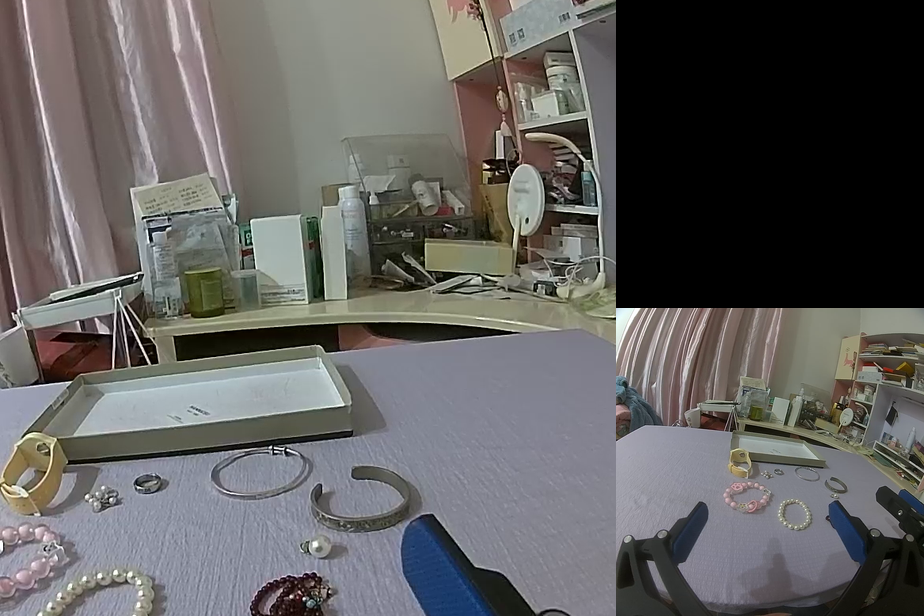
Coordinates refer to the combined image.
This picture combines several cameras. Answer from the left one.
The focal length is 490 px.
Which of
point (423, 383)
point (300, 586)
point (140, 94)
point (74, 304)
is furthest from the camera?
point (140, 94)

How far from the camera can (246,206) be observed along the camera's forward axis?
1.30 metres

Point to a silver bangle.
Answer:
(261, 475)

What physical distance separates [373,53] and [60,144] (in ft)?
3.00

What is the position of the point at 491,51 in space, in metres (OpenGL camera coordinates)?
(0.509, 0.670, -1.088)

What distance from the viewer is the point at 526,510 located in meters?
0.28

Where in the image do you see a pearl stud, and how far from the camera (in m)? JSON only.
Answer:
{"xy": [317, 547], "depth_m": 0.255}

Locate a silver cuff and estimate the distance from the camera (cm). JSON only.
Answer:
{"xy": [360, 502], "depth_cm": 30.8}

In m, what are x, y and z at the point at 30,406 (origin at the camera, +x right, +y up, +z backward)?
(-0.343, -0.118, -0.531)

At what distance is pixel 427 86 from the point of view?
1.34 m

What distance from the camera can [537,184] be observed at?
3.343ft

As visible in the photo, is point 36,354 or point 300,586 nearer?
point 300,586

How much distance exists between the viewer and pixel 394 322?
38.10 inches

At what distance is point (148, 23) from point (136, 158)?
410mm

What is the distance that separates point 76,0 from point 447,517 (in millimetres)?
1510

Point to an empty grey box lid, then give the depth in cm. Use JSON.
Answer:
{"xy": [202, 403], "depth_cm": 49.6}

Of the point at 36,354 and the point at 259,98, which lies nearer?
the point at 36,354

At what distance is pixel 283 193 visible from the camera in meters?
1.33

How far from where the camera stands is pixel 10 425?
18.59 inches

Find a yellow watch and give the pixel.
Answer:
[31,475]

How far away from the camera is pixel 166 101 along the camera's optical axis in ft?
4.01

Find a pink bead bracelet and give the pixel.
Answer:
[30, 573]

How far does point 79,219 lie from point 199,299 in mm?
465
